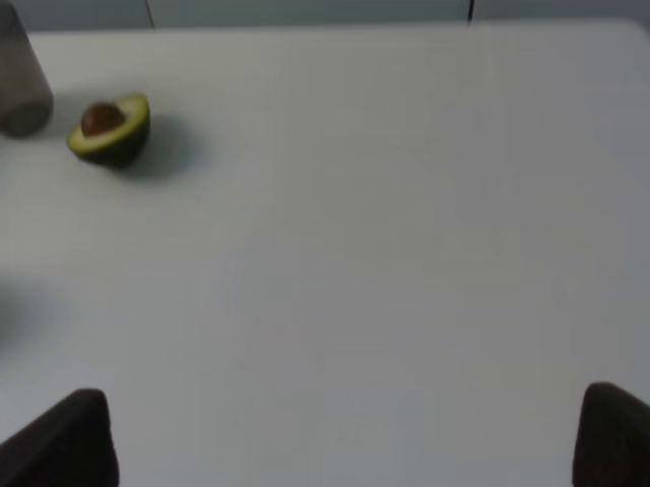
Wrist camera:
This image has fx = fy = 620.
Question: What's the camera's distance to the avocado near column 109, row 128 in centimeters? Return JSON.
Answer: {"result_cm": 44.6}

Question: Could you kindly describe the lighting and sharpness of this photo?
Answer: Rather dim and slightly blurry.

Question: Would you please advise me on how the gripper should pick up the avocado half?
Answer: Please grip it gently by the skin on its sides, so that the soft flesh isn't crushed.

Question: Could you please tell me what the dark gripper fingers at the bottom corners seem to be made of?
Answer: They seem to be made of a dark rubber or plastic.

